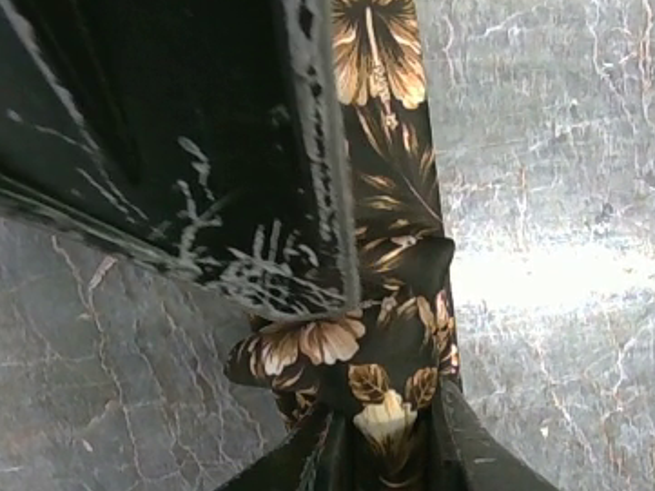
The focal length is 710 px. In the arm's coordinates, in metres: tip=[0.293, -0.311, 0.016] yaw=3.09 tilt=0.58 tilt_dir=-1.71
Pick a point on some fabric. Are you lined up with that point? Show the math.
Fabric: at (374, 361)
Where the gripper would land: (390, 397)
Error right in the image ≈ -0.004 m
Error up in the image ≈ 0.019 m
Image right, in the arm's axes = (cos(yaw), sin(yaw)) = (cos(3.09), sin(3.09)) = (-0.999, 0.052)
Image up, in the arm's axes = (-sin(yaw), cos(yaw)) = (-0.052, -0.999)
Move = error right × image right + error up × image up = -0.004 × (-0.999, 0.052) + 0.019 × (-0.052, -0.999) = (0.003, -0.019) m
Target = tip + move = (0.293, -0.311) + (0.003, -0.019) = (0.296, -0.330) m
Distance to move = √(0.003² + (-0.019)²) = 0.019 m
Lined up (within 0.02 m)? 0.019 < 0.02, so yes
